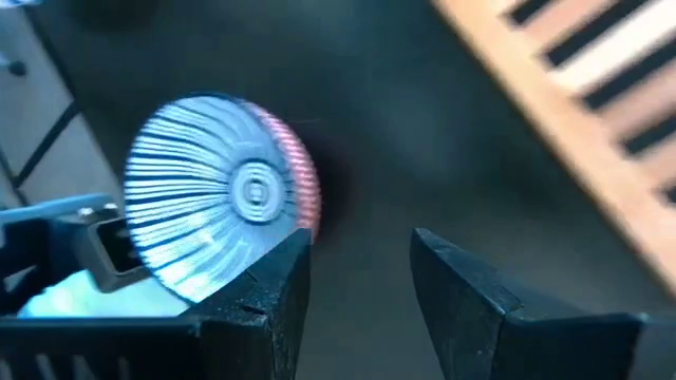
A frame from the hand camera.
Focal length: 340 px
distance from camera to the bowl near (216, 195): 22 centimeters.
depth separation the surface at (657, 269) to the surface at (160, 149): 4 centimeters.
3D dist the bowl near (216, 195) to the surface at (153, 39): 14 centimeters.
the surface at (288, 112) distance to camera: 22 centimeters.
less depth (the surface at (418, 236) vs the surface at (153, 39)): The surface at (418, 236).
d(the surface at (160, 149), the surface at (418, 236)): 16 centimeters.
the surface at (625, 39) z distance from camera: 15 centimeters.
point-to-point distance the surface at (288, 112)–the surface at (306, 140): 2 centimeters.
